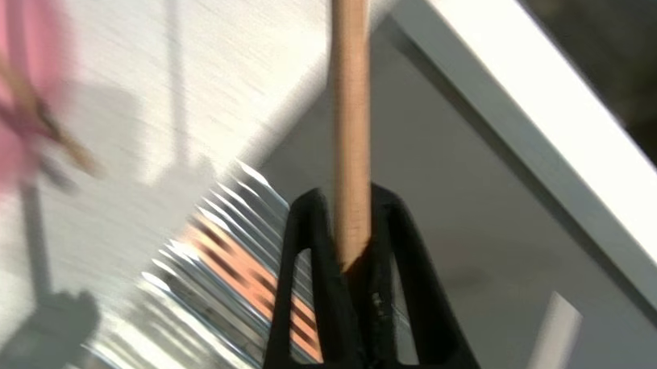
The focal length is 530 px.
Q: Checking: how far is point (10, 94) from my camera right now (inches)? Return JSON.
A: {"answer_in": 10.1}
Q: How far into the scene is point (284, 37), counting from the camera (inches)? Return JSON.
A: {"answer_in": 14.9}
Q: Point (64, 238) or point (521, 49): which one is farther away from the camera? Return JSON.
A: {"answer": "point (521, 49)"}
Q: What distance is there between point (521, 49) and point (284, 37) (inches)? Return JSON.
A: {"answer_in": 10.6}
